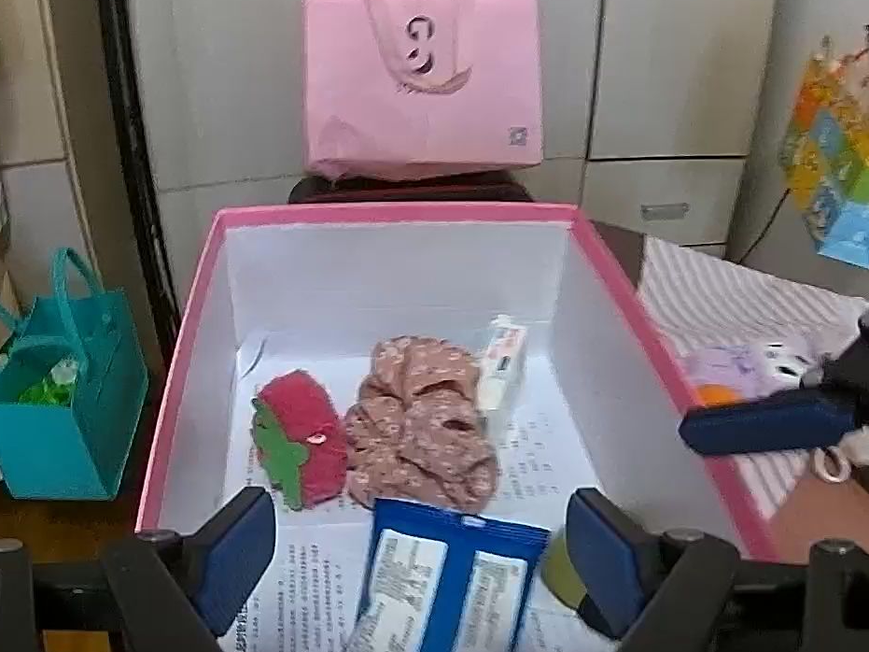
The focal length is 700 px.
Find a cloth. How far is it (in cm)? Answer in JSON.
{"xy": [413, 433], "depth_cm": 32.8}
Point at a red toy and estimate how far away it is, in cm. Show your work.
Location: (294, 430)
Edge pixels: (272, 379), (326, 500)
Size in the image = √((326 − 272)² + (500 − 379)²) = 133 px
Physical size ≈ 6.4 cm
Distance = focal length × physical size / size in the image = 700 × 6.4 / 133 = 33.7 cm
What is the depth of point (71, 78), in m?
1.009
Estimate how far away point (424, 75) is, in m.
0.874
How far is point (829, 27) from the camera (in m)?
0.901
